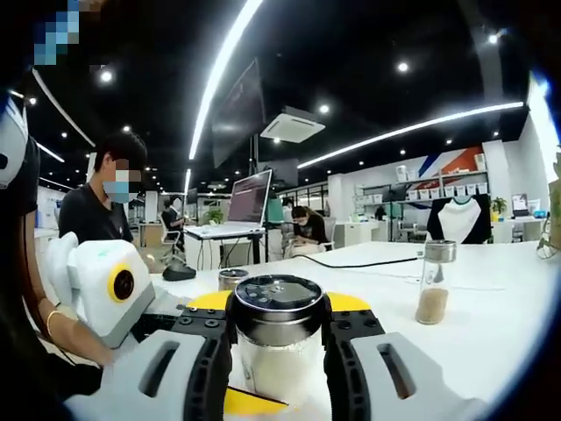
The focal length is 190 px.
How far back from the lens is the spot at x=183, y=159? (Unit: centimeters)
491 centimeters
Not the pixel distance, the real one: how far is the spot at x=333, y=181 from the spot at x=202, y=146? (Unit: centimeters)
391 centimeters
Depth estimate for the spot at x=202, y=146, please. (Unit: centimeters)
426 centimeters
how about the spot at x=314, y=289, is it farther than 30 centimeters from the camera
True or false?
False
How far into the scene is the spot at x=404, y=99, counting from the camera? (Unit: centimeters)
231 centimeters
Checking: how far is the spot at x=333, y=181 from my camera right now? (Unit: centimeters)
548 centimeters
